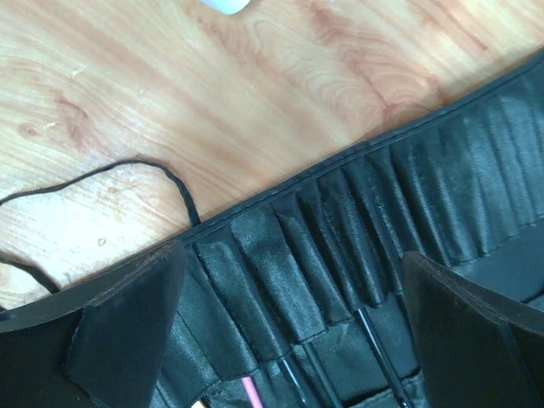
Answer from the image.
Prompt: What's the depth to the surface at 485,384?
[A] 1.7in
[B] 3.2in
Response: B

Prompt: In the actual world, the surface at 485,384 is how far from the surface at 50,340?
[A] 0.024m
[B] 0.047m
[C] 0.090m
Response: C

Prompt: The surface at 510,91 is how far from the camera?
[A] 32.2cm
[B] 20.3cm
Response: B

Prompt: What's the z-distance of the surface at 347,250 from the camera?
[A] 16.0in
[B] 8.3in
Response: B

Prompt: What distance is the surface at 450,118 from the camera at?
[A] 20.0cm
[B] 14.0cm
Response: A

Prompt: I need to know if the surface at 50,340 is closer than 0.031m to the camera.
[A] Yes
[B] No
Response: B

